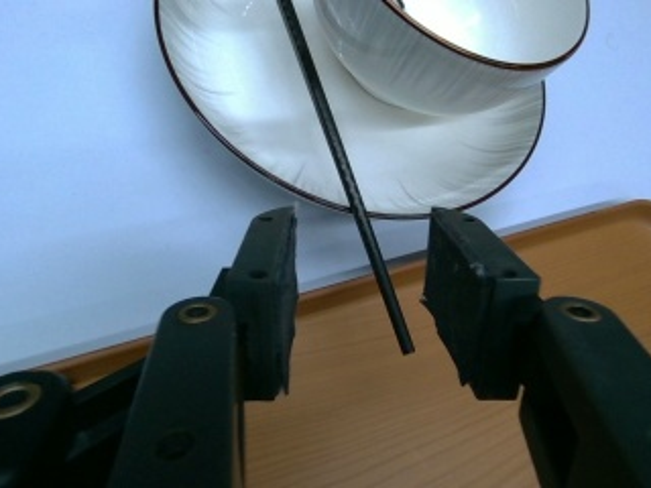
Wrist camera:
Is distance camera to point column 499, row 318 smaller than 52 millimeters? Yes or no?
No
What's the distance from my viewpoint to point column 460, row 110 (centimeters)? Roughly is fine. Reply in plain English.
Point column 460, row 110 lies at roughly 18 centimeters from the camera.
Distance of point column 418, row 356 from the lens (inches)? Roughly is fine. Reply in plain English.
The depth of point column 418, row 356 is 7 inches.
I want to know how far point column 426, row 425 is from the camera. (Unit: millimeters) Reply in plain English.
In this image, the depth of point column 426, row 425 is roughly 170 millimeters.
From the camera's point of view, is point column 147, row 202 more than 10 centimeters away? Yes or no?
Yes
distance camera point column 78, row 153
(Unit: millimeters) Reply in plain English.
The distance between the lens and point column 78, row 153 is 172 millimeters.
